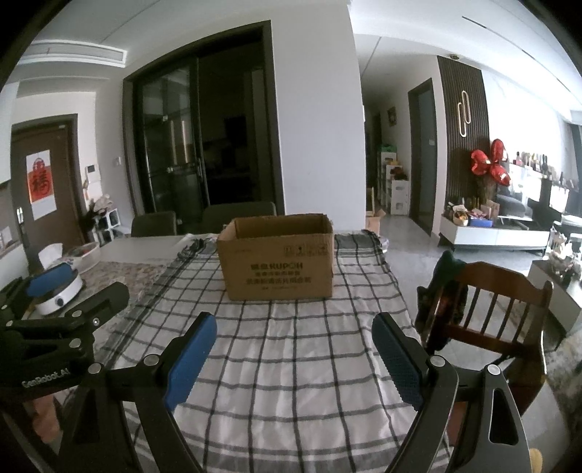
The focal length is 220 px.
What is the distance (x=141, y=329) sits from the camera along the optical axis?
1.281ft

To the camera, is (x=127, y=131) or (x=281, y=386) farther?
(x=127, y=131)

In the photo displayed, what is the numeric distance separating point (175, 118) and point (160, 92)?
1.187ft

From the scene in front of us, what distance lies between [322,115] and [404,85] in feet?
8.459

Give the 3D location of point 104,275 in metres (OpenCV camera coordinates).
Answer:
(-0.729, 0.097, 0.628)

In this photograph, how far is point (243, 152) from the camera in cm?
166.1

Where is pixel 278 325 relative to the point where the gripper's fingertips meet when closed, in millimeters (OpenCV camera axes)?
(-31, 105, 279)

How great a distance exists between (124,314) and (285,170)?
134.4 centimetres

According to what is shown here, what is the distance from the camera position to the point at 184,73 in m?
1.317

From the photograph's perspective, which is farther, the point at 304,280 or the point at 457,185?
the point at 457,185

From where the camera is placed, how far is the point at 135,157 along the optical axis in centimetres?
165.6

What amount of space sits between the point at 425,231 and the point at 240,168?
8.229 feet

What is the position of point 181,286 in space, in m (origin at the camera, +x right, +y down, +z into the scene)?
(-0.309, 0.099, 0.553)

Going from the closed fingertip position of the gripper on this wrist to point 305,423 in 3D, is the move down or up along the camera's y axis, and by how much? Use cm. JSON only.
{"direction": "down", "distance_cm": 18.5}

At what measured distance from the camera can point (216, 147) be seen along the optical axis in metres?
1.636

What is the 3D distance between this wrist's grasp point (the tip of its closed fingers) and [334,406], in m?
0.214

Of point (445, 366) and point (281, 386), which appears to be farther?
point (281, 386)

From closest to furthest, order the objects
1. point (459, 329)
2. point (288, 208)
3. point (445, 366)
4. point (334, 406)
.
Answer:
1. point (445, 366)
2. point (334, 406)
3. point (459, 329)
4. point (288, 208)

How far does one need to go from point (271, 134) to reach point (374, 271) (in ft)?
4.155

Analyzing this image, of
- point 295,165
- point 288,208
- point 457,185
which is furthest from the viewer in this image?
point 457,185

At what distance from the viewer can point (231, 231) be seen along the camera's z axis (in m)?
0.523

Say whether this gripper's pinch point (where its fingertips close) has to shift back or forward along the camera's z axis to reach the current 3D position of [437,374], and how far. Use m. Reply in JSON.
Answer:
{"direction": "back", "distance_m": 0.067}

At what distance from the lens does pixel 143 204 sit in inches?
73.32

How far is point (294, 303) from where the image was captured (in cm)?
46.7

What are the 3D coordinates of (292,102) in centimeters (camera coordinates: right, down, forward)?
(-1.5, -101.3, 129.0)

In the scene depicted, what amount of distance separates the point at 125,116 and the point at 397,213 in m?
3.960

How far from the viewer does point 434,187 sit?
2421 mm
